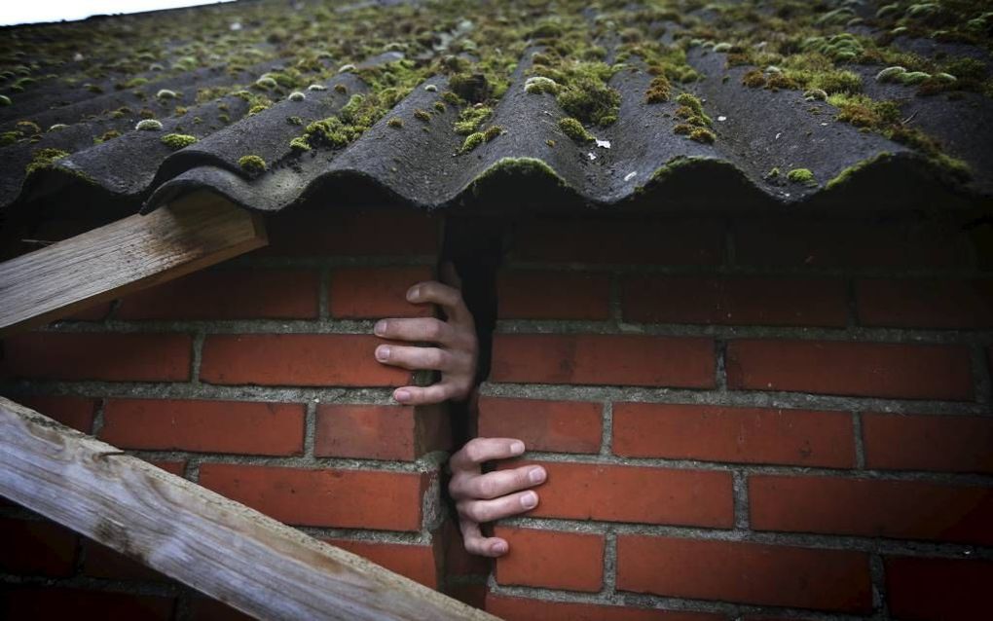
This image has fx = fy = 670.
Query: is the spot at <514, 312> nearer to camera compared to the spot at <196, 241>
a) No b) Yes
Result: a
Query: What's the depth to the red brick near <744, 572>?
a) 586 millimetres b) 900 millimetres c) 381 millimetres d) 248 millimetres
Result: a
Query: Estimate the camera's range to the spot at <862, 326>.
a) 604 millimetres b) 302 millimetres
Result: a
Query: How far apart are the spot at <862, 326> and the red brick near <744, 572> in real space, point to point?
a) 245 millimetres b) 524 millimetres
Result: a
